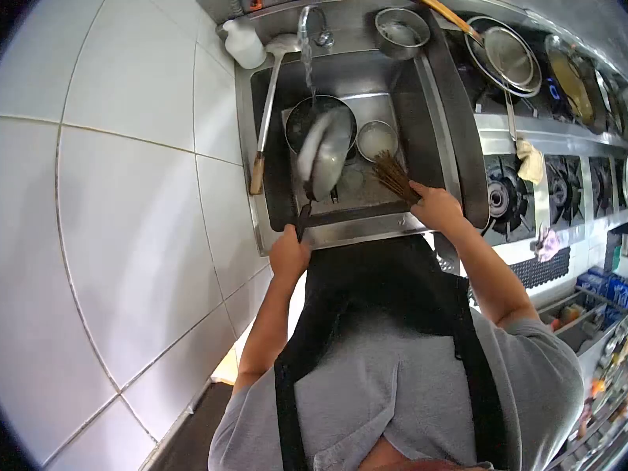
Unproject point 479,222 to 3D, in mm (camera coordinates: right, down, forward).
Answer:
(411, -31, 497)

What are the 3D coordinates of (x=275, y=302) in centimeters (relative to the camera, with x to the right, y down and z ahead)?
(-8.2, 14.1, 48.9)

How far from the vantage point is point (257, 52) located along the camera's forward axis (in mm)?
540

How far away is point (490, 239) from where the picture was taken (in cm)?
63.7

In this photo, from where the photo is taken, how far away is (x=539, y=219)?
0.589 meters

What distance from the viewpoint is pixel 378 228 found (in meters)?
0.628

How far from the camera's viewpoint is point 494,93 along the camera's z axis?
471 millimetres

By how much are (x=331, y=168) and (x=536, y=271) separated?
1.963m

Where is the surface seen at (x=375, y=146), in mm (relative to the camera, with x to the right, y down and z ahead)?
(262, -382, 967)

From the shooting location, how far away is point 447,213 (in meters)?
0.445

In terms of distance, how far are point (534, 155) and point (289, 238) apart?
33.93 inches

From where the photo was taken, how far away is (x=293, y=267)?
0.532 metres

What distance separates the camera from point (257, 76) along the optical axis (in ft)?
1.984

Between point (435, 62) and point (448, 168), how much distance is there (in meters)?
0.337

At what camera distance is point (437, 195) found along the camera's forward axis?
0.478 m
